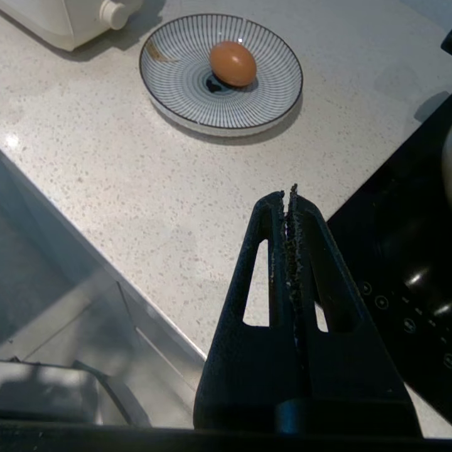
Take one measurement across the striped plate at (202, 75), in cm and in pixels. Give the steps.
True span ≈ 18.3 cm
Edge pixels: (140, 75), (302, 75)
Apparent span = 302 − 140 = 162 px
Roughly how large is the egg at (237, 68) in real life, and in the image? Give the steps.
True span ≈ 5.7 cm
Edge pixels: (214, 45), (252, 83)
Apparent span = √((252 − 214)² + (83 − 45)²) = 54 px
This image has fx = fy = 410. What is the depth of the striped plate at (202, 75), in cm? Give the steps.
Distance = focal length × true span / apparent span = 410 × 18.3 / 162 = 46.3 cm
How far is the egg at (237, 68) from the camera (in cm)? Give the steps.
Distance = focal length × true span / apparent span = 410 × 5.7 / 54 = 43.3 cm
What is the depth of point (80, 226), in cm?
36.2
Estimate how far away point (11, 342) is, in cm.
106.1
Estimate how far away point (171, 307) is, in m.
0.335
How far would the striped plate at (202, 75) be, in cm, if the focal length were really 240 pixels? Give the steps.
Distance = focal length × true span / apparent span = 240 × 18.3 / 162 = 27.1 cm
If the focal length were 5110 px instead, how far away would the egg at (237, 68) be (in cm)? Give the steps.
Distance = focal length × true span / apparent span = 5110 × 5.7 / 54 = 539.4 cm
